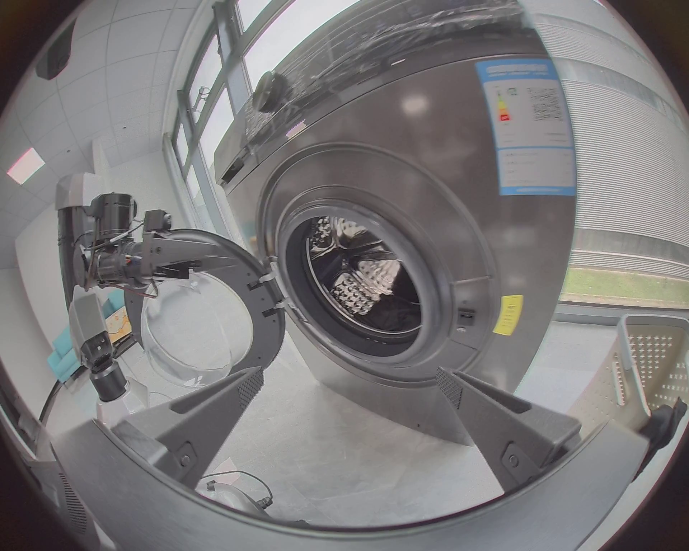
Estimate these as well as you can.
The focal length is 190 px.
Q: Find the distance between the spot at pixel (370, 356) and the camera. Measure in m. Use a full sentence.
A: Looking through the camera, the spot at pixel (370, 356) is about 0.364 m away.
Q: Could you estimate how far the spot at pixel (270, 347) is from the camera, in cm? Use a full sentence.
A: Measured from the camera, the spot at pixel (270, 347) is 45.1 cm away.
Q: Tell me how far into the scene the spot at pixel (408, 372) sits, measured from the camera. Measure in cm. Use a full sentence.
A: The distance from the camera to the spot at pixel (408, 372) is 30.9 cm.
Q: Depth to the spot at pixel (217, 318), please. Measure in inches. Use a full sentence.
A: The spot at pixel (217, 318) is at a depth of 14.6 in.
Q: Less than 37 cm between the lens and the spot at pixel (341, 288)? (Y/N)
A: N
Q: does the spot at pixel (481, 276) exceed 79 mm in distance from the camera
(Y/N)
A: Y
